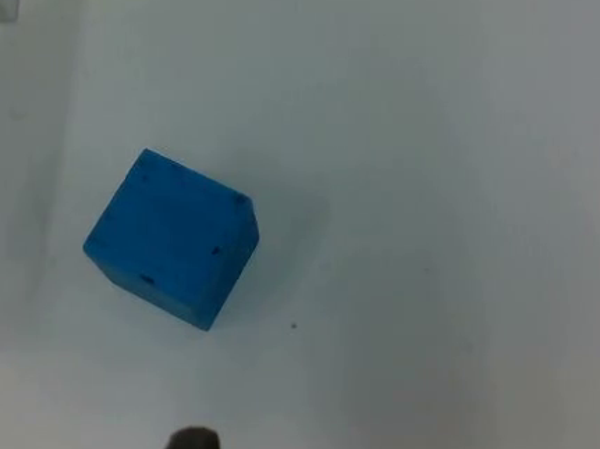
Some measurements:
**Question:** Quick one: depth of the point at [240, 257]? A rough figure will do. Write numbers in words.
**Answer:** thirty-six centimetres

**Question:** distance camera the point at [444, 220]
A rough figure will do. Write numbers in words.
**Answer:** thirty-eight centimetres

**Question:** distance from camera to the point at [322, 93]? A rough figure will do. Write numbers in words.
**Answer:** forty centimetres

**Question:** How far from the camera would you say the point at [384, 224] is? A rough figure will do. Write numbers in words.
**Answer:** thirty-eight centimetres

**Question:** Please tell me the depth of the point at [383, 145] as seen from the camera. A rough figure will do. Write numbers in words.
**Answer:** thirty-nine centimetres

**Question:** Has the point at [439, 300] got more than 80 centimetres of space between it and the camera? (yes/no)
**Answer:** no

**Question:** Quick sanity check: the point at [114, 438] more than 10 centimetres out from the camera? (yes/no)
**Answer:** yes

